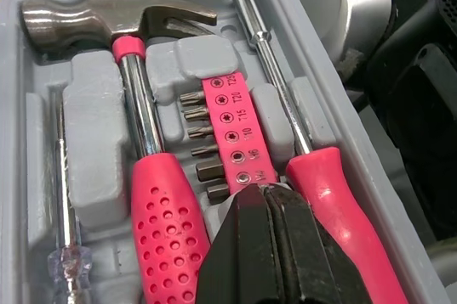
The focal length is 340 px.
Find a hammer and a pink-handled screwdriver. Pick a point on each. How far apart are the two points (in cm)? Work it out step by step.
Hammer: at (115, 19), depth ≈ 12.7 cm
Pink-handled screwdriver: at (315, 171), depth ≈ 10.7 cm
Gap in the image plane ≈ 9.2 cm
Depth gap = 12.7 − 10.7 = 2.0 cm
Straight-line distance = √(gap in the image plane² + depth gap²) = √(9.2² + 2.0²) = 9.4 cm
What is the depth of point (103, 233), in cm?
9.9
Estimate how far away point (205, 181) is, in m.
0.109
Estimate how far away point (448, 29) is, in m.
0.122
